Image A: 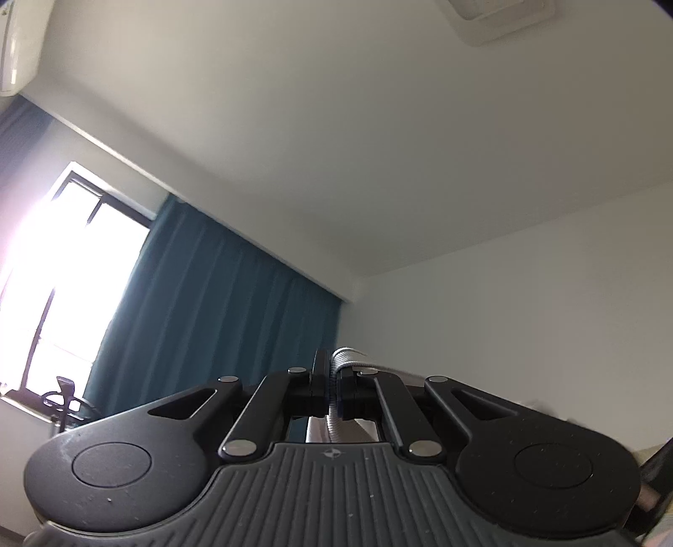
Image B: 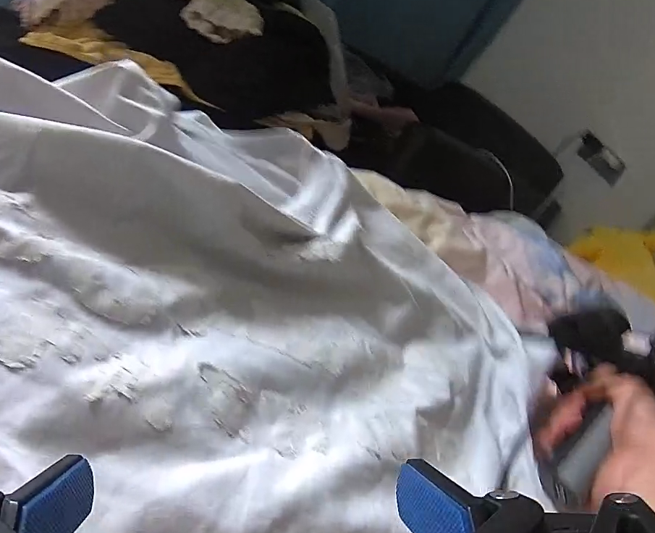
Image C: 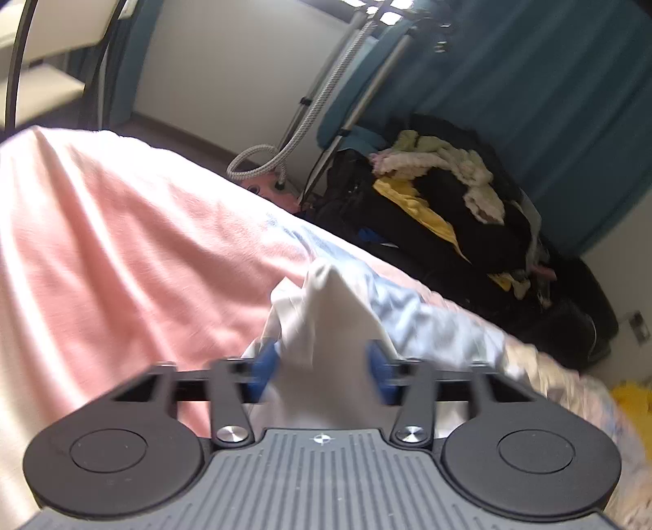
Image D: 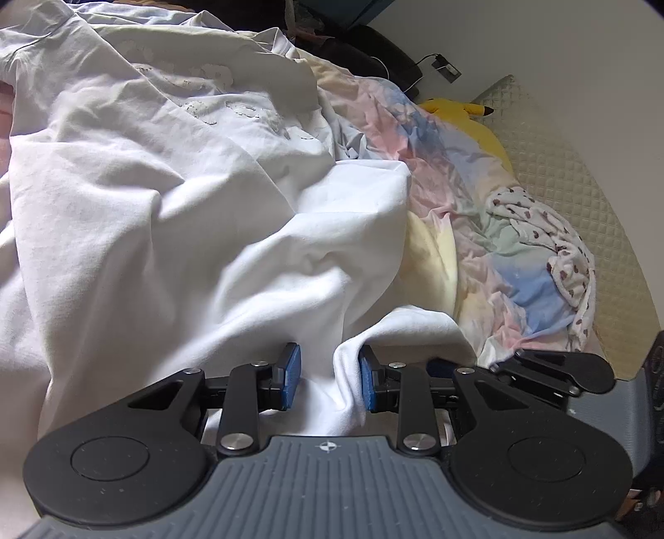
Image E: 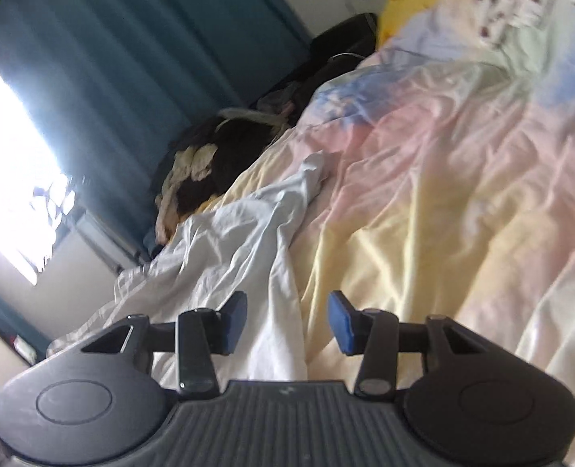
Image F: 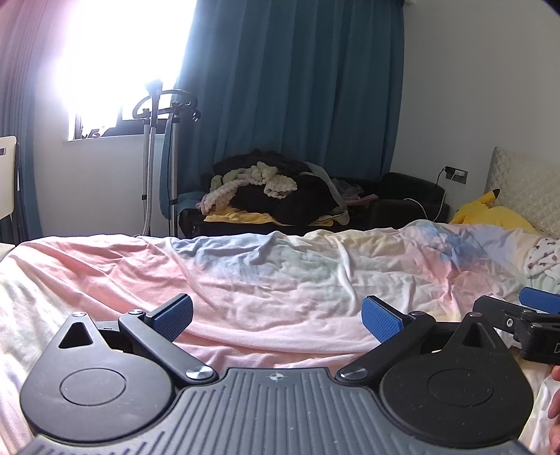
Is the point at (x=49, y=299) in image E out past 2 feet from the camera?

Yes.

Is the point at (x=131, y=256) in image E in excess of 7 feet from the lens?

No.

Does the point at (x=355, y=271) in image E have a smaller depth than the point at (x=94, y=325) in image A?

Yes.

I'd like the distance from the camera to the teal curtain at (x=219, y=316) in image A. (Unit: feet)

6.1

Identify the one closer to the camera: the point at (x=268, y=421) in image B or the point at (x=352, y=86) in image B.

point at (x=268, y=421) in image B

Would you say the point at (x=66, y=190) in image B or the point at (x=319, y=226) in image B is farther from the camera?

point at (x=319, y=226) in image B

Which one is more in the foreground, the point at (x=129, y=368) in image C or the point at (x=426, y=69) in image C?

point at (x=129, y=368) in image C

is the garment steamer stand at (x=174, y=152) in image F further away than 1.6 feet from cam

Yes.

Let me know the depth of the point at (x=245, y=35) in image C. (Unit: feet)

3.0

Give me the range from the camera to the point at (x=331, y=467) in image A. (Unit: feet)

0.2

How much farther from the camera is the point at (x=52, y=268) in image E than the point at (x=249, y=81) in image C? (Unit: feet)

1.0

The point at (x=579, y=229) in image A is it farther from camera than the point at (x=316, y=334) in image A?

No.

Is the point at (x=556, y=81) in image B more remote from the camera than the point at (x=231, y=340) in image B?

Yes.

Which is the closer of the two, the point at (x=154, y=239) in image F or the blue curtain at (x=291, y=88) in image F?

point at (x=154, y=239) in image F

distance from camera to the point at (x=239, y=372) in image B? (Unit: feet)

0.8

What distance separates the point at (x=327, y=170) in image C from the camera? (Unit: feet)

3.3

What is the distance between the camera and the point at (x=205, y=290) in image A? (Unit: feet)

6.0

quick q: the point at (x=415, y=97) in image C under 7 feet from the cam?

Yes.

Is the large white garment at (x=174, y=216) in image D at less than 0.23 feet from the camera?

No.

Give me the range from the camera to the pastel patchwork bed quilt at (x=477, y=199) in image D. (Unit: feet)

2.5

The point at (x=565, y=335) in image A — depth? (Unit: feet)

4.3

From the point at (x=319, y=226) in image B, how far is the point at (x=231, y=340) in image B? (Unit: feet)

0.4

